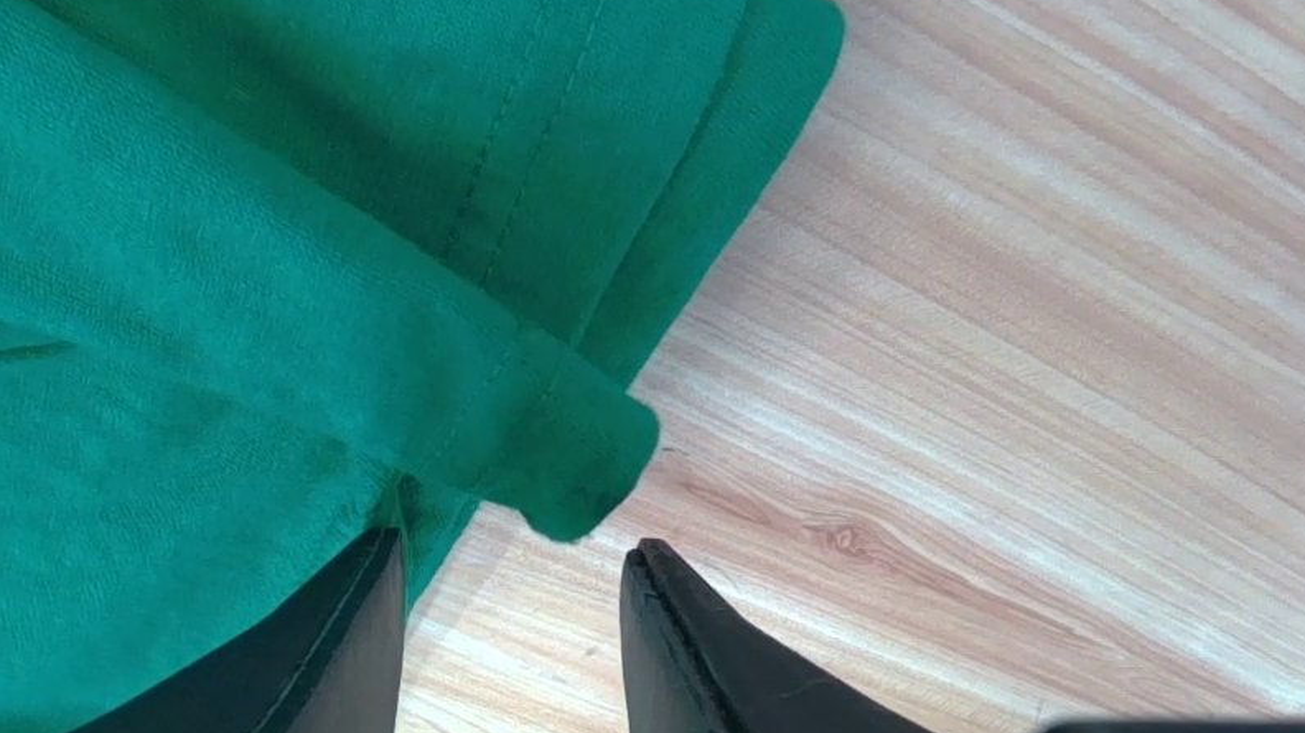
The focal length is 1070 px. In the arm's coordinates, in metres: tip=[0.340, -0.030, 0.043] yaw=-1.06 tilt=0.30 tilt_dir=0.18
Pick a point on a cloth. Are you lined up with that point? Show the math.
Cloth: at (111, 203)
Going straight down, the gripper lands at: (499, 494)
Offset right in the picture ≈ -0.047 m
Offset up in the picture ≈ 0.048 m
Picture right, in the arm's axes = (cos(yaw), sin(yaw)) = (cos(-1.06), sin(-1.06)) = (0.489, -0.872)
Picture up, in the arm's axes = (-sin(yaw), cos(yaw)) = (0.872, 0.489)
Move = offset right × picture right + offset up × picture up = -0.047 × (0.489, -0.872) + 0.048 × (0.872, 0.489) = (0.019, 0.064) m
Goal = tip + move = (0.340, -0.030) + (0.019, 0.064) = (0.359, 0.034) m
Length of the move = √(0.019² + 0.064²) = 0.067 m
Lined up (within 0.02 m)? 0.067 ≥ 0.02, so no
